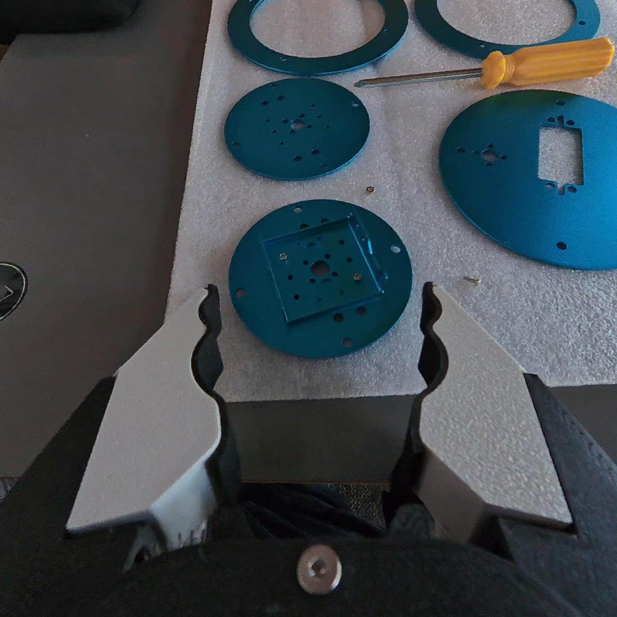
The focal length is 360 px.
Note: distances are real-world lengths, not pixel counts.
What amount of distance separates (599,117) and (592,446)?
0.693ft

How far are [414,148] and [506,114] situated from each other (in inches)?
2.25

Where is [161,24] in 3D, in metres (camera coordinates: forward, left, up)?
(0.267, 0.103, 0.199)

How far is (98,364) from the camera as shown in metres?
0.156

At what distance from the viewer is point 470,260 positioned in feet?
0.536

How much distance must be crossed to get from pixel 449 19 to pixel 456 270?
0.199 meters

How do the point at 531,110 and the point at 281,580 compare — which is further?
the point at 531,110

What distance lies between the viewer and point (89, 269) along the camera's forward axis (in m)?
0.178

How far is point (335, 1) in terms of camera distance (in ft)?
0.858

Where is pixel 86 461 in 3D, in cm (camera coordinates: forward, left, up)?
(7.0, 4.2, -2.9)

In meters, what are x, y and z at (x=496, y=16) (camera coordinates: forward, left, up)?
(0.244, -0.127, 0.196)

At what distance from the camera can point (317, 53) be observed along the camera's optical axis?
0.238 meters

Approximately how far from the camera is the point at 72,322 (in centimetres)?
16.6

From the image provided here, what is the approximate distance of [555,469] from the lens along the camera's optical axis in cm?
6.4

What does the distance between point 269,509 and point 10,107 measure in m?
0.326

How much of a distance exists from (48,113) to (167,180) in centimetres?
10.0

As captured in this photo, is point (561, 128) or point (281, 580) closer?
point (281, 580)

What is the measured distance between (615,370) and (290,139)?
7.32 inches

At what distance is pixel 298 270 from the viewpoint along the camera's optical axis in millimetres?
161

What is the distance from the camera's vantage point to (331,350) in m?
0.145
